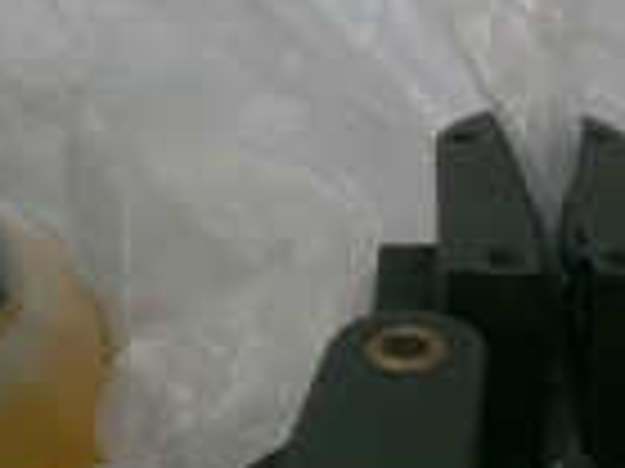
Query: Find the distance between the spot at 469,353 and the camera. In mm, please. A rough figure will do.
Result: 71mm
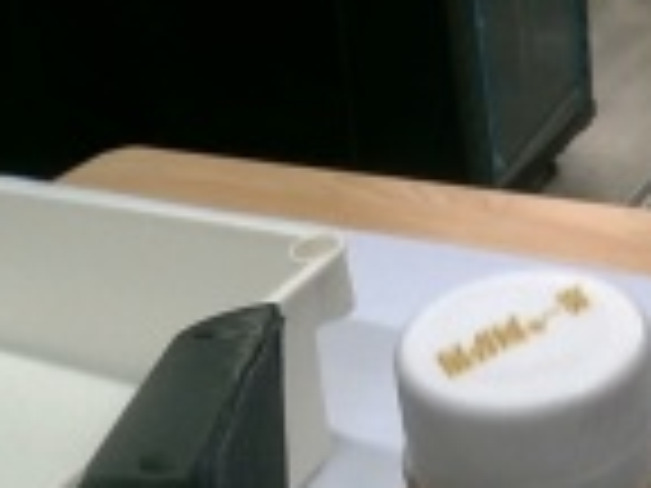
Query: Find the distance between the spot at 617,359 and the camera. In mm, please. A rough figure will do.
Result: 101mm
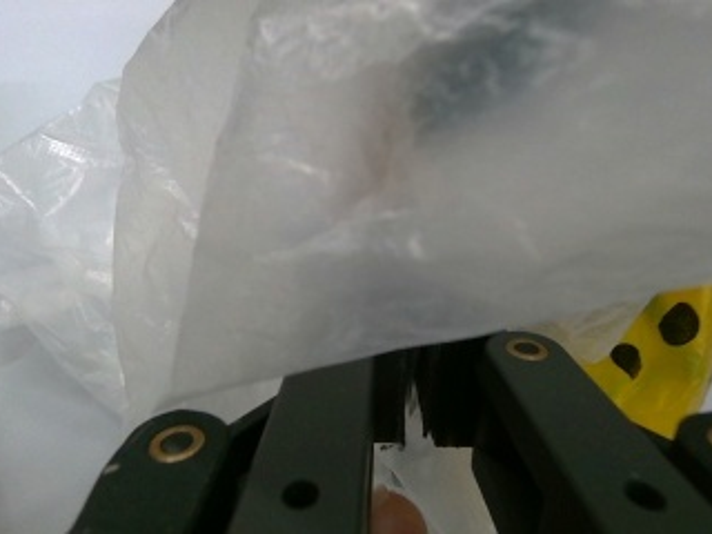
Query: Find the distance between the spot at 488,428 and the camera. In mm, please. A rough figure will do.
Result: 76mm
